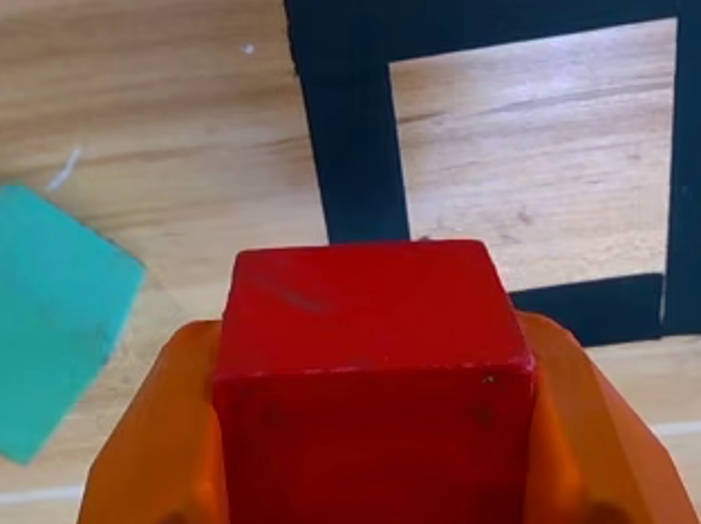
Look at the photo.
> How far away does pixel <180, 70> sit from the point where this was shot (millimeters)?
197 millimeters
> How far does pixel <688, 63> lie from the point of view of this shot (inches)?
7.8 inches
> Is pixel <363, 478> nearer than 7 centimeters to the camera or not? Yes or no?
no
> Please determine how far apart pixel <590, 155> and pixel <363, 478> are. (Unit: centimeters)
12.0 centimeters
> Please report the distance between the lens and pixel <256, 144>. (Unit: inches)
8.1 inches
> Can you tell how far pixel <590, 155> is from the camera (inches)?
8.2 inches
